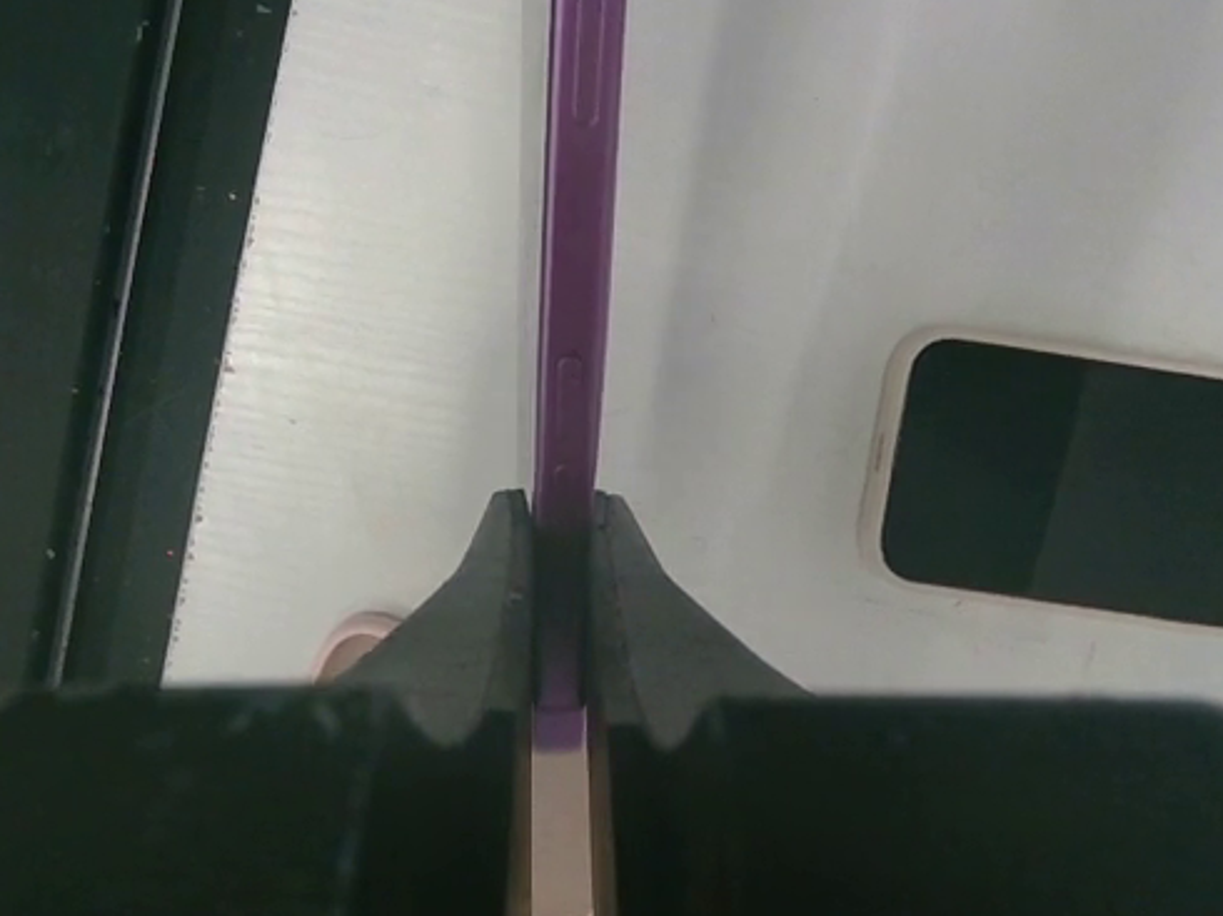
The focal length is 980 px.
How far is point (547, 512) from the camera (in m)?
0.122
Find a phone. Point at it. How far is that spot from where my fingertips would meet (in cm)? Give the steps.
Where the fingertips would meet: at (565, 520), depth ≈ 14.9 cm
Phone: at (1047, 472), depth ≈ 27.0 cm
Forward = object depth − fingertip depth = 27.0 − 14.9 = 12.1 cm
Right of the fingertips ≈ 13.3 cm
Down from the fingertips ≈ 0.1 cm
Distance = √(forward² + right² + down²) = √(12.1² + 13.3² + 0.1²) = 18.0 cm
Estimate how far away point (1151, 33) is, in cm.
27.0
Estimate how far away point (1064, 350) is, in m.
0.271
